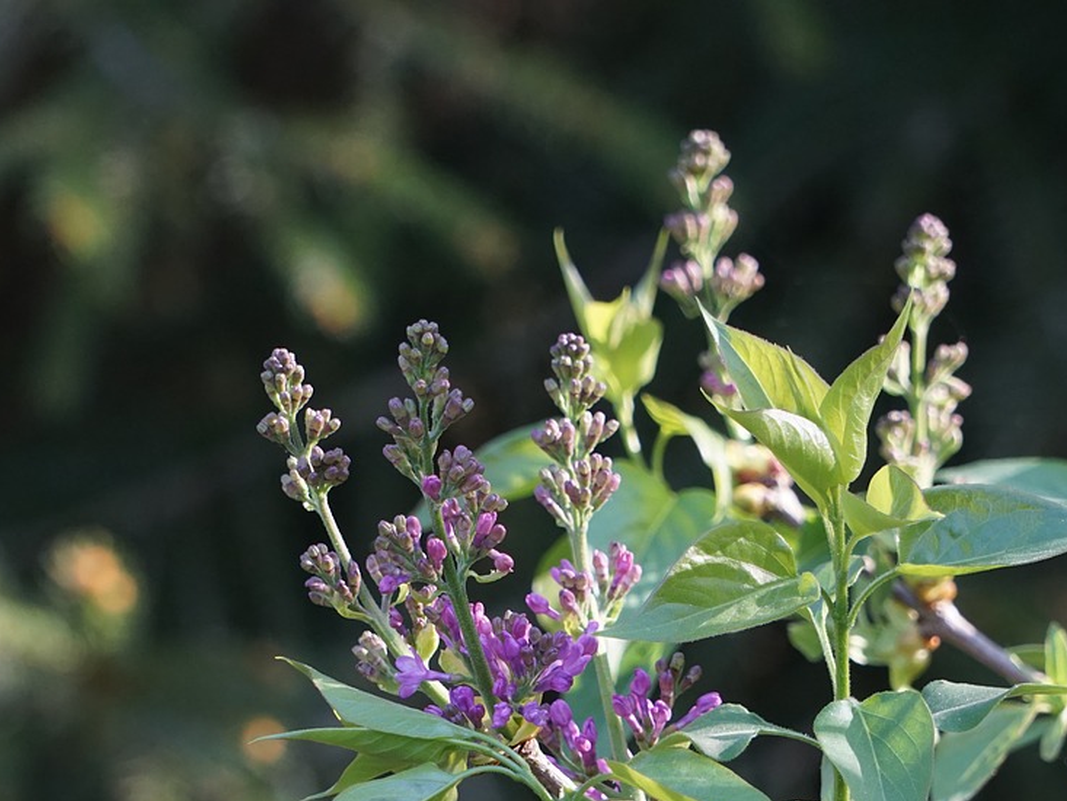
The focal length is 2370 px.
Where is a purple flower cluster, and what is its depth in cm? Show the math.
Position in the image: (504, 656)
Edge pixels: (398, 657), (577, 676)
Apparent size = sqrt((577 - 398)**2 + (676 - 657)**2) = 180 px
True size ~ 3.1 cm
Distance from the camera = focal length * true size / apparent size = 2370 * 3.1 / 180 = 40.8 cm
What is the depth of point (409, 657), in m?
0.403
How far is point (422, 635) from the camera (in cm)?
40.4
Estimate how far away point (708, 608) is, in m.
0.388
